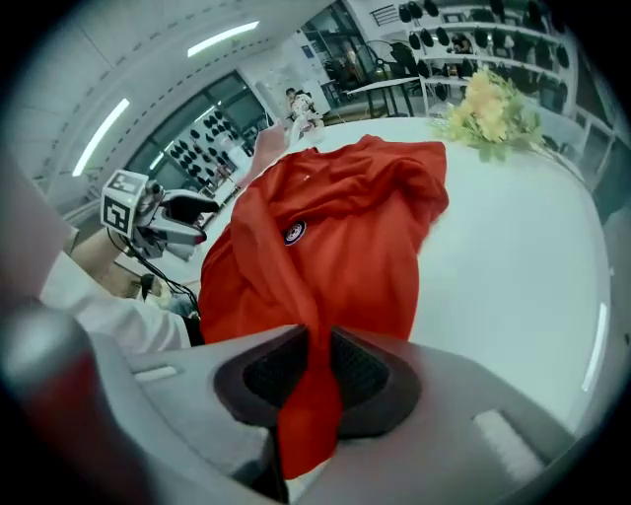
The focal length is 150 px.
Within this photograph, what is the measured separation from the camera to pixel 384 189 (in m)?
0.168

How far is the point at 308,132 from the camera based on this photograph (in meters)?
0.360

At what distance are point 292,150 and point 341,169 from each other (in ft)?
1.186

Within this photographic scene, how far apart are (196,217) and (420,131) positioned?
49.5 centimetres

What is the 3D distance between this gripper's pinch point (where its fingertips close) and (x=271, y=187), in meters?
0.247

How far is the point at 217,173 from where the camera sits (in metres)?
3.127

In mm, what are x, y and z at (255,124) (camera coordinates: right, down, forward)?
(-1542, -3365, 3036)

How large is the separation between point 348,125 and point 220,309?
57.4 centimetres

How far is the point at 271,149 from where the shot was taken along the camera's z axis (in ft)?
4.091

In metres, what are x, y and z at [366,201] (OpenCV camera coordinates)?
(0.064, -0.064, 0.173)

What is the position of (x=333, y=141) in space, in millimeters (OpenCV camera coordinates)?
(52, -304, 349)

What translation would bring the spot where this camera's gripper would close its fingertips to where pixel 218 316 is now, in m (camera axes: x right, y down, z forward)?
(-0.144, 0.046, 0.094)

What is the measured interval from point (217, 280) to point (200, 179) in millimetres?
4237

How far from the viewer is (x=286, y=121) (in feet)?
9.603

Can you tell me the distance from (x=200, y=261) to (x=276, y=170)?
9.626 ft

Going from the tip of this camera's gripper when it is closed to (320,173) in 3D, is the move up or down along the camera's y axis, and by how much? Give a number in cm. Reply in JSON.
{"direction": "up", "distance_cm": 19.2}

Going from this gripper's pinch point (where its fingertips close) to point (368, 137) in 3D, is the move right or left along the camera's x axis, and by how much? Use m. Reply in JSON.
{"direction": "right", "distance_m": 0.111}

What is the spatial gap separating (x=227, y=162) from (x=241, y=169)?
2.078ft

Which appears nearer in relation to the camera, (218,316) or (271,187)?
(218,316)

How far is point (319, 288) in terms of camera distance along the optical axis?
143 millimetres

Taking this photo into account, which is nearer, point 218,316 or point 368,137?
point 218,316

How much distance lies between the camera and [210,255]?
0.292 meters

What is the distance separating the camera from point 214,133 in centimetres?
261.3

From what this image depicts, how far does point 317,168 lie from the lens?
0.849ft
